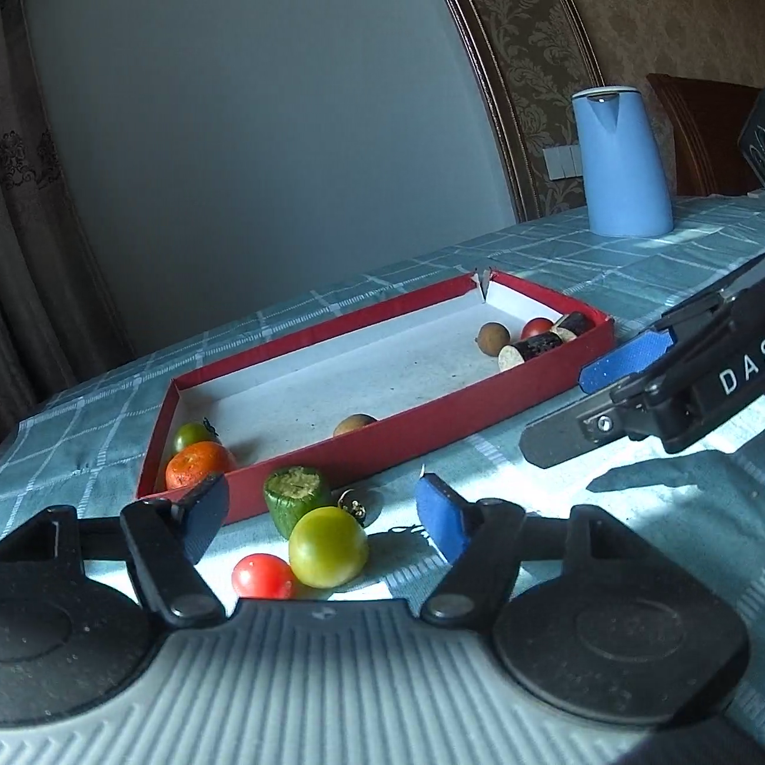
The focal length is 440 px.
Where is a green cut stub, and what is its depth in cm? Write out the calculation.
Location: (298, 492)
Endpoints: (270, 514), (319, 471)
Size in pixels = sqrt((319 - 270)**2 + (514 - 471)**2) = 65 px
Actual size ~ 3.3 cm
Depth = focal length * actual size / size in pixels = 440 * 3.3 / 65 = 22.3 cm
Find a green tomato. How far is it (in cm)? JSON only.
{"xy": [192, 437], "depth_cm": 27.5}
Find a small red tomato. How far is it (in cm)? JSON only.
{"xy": [262, 577], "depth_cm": 16.6}
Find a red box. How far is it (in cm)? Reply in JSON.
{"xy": [411, 436], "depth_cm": 23.1}
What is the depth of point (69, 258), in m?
1.126
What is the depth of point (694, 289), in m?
0.296
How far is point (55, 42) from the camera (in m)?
0.924
